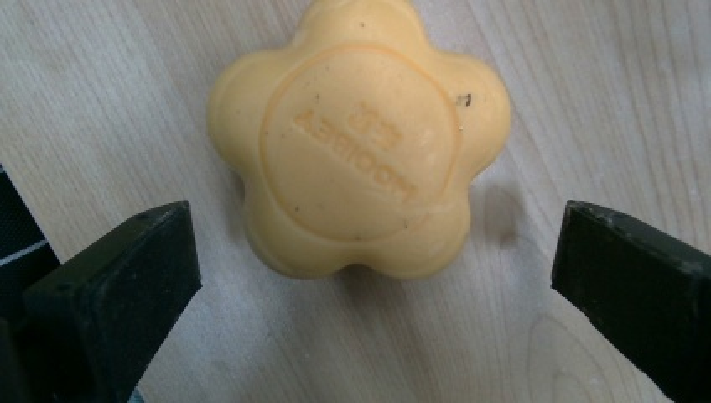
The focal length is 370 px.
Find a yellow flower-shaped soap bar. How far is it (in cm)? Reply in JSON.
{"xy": [358, 141], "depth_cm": 7.1}
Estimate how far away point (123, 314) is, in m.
0.062
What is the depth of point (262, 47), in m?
0.100
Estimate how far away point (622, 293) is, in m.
0.068
